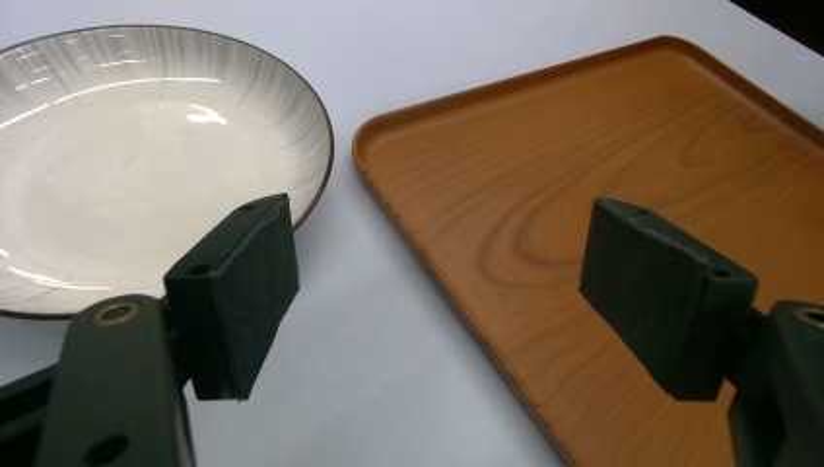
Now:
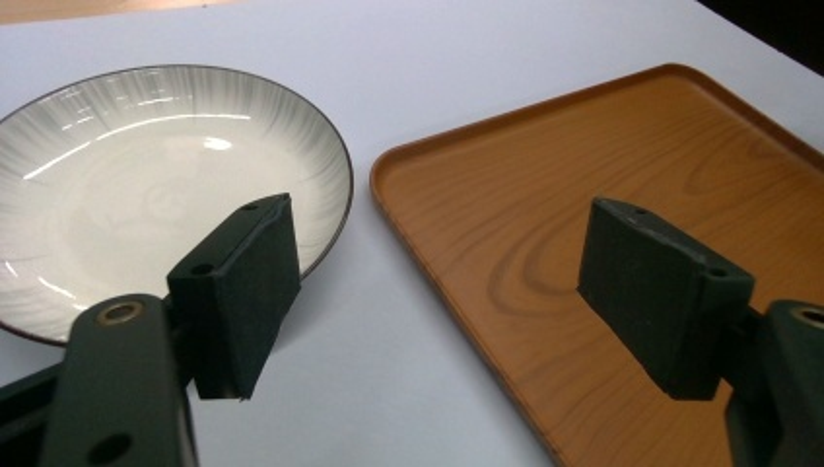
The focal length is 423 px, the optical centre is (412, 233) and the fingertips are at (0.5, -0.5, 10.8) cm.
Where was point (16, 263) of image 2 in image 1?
out of view
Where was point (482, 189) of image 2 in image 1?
[471, 159]
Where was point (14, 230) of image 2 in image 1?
out of view
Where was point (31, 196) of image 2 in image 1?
out of view
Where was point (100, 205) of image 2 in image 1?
[61, 172]
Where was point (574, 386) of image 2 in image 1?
[566, 358]
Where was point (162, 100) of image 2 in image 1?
[129, 61]
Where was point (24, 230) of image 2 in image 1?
out of view
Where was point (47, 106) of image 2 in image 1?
[1, 65]
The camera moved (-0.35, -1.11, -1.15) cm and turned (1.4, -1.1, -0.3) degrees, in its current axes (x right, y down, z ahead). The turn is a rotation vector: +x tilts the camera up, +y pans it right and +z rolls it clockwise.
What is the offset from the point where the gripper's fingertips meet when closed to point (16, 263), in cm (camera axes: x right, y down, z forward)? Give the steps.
Match in image 1: out of view, so can't triangulate
Depth by eye ≈ 19.4 cm
Right of the camera = (x - centre x) × depth / focal length = (16 - 412) × 19.4 / 423 = -18.2 cm
Down from the camera = (y - centre y) × depth / focal length = (263 - 233) × 19.4 / 423 = 1.4 cm
Offset = (right, down, depth) - fingertips = (-18.2, 1.4, 19.4) - (0.5, -0.5, 10.8) = (-18.7, 1.9, 8.6) cm
Between the fingers? no
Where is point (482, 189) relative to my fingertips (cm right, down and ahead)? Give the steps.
Match in image 1: (471, 159)
Lens distortion: small
Without the rotation = (471, 159) rotated by (-1.4, 1.1, 0.3) degrees = (479, 170)
Shift in y = 170 - 189 = -19 px
Pixels from centre = 170 - 233 = -63 px
Depth = (focal length × move down - pixels from centre × move ahead) / shift = (423 × (-1.11) - (-63) × (-1.15)) / (-19) = (-469.53 - 72.45) / (-19) = -541.98 / (-19) = 28.5 cm
Right of the camera = (x - centre x) × depth / focal length = (482 - 412) × 28.5 / 423 = 4.7 cm
Down from the camera = (y - centre y) × depth / focal length = (189 - 233) × 28.5 / 423 = -3.0 cm
Offset = (right, down, depth) - fingertips = (4.7, -3.0, 28.5) - (0.5, -0.5, 10.8) = (4.2, -2.5, 17.7) cm
Between the fingers? no
